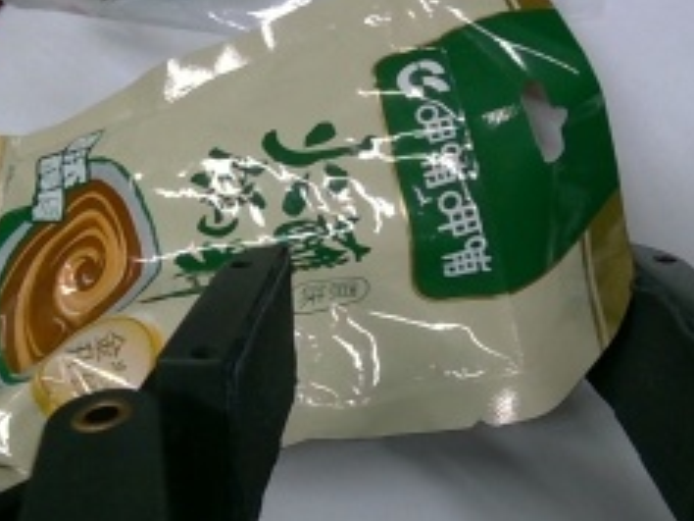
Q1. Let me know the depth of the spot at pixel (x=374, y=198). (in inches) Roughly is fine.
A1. I'd estimate 5 in.

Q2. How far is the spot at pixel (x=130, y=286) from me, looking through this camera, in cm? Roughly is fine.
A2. It's roughly 16 cm from the lens.

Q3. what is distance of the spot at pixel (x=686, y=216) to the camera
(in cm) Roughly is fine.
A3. It's roughly 13 cm from the lens.

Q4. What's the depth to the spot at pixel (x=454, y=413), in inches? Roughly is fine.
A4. The spot at pixel (x=454, y=413) sits about 5 in away.

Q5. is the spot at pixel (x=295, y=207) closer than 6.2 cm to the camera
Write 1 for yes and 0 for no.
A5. 0

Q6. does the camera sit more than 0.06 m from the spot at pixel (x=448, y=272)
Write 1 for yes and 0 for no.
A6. 1

